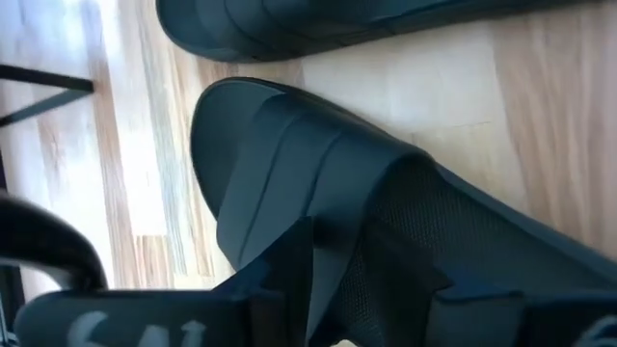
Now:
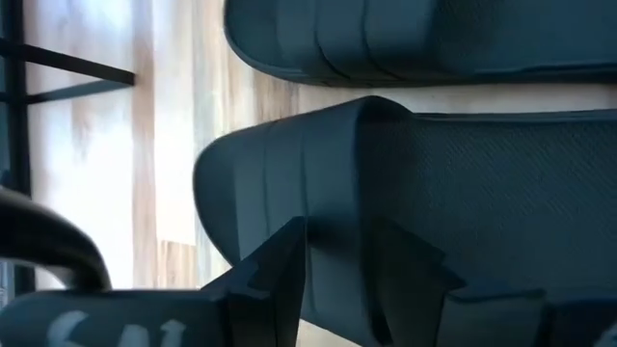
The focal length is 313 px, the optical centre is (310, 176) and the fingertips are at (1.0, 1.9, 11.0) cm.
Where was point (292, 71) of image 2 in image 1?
[224, 50]
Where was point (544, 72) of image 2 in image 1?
[423, 14]
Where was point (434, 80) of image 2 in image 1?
[342, 35]
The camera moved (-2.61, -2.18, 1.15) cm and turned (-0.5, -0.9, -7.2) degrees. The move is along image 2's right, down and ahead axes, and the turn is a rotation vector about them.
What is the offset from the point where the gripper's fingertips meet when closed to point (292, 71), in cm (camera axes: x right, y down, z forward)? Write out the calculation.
Same point in image 1: (224, 50)
Lens distortion: small
Corrected for the turn = (224, 50) rotated by (0.5, 0.9, 7.2) degrees = (246, 38)
Shift in x = 246 - 292 = -46 px
Pixels from centre = 246 - 310 = -64 px
Depth = (focal length * move right - pixels from centre * move ahead) / shift = (313 * (-2.61) - (-64) * 1.15) / (-46) = (-816.93 - (-73.6)) / (-46) = -743.33 / (-46) = 16.2 cm
Right of the camera = (x - centre x) * depth / focal length = (292 - 310) * 16.2 / 313 = -0.9 cm
Down from the camera = (y - centre y) * depth / focal length = (71 - 176) * 16.2 / 313 = -5.4 cm
Offset = (right, down, depth) - fingertips = (-0.9, -5.4, 16.2) - (1.0, 1.9, 11.0) = (-1.9, -7.3, 5.2) cm
Between the fingers? no
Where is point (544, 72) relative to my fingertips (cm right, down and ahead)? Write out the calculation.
Same point in image 1: (423, 14)
Lens distortion: small
Corrected for the turn = (423, 14) rotated by (0.5, 0.9, 7.2) degrees = (449, 25)
Shift in x = 449 - 544 = -95 px
Pixels from centre = 449 - 310 = 139 px
Depth = (focal length * move right - pixels from centre * move ahead) / shift = (313 * (-2.61) - 139 * 1.15) / (-95) = (-816.93 - 159.85) / (-95) = -976.78 / (-95) = 10.3 cm
Right of the camera = (x - centre x) * depth / focal length = (544 - 310) * 10.3 / 313 = 7.7 cm
Down from the camera = (y - centre y) * depth / focal length = (72 - 176) * 10.3 / 313 = -3.4 cm
Offset = (right, down, depth) - fingertips = (7.7, -3.4, 10.3) - (1.0, 1.9, 11.0) = (6.7, -5.3, -0.7) cm
Between the fingers? no
